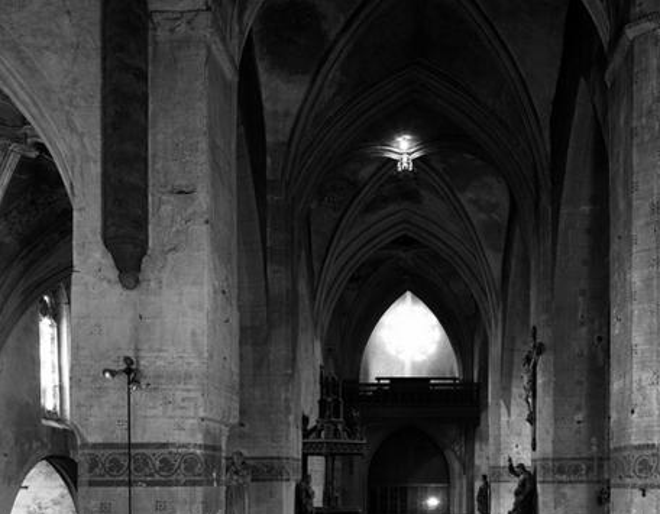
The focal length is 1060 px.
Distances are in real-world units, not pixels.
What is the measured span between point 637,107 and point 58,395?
19.6m

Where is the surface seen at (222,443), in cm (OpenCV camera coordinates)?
(-118, 206, 1178)

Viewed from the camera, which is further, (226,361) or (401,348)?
(401,348)

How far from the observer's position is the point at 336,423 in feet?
80.4

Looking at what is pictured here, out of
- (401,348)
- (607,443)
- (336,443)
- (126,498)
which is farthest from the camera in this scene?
(401,348)

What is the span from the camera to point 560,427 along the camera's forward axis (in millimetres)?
18366

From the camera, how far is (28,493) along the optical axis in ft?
99.8

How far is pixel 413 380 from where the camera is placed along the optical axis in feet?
127

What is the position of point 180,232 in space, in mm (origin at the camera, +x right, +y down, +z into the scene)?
(-1543, -253, 11126)

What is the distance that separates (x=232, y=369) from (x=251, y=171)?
6958mm

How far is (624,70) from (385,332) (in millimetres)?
31662

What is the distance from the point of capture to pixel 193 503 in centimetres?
1084

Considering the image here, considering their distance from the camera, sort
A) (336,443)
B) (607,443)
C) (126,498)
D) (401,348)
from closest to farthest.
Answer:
(126,498) < (607,443) < (336,443) < (401,348)

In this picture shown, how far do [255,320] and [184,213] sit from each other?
8.85 meters

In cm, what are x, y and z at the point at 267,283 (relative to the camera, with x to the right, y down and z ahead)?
(-117, 49, 2001)

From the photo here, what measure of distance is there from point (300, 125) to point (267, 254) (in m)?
2.49

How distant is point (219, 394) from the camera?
11521 mm

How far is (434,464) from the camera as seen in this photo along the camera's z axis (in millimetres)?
40608

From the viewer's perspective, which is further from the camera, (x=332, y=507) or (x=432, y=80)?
(x=332, y=507)

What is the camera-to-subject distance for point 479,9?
1722cm

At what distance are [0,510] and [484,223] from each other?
526 inches

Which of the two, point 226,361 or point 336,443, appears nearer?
point 226,361

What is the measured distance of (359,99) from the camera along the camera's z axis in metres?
20.4
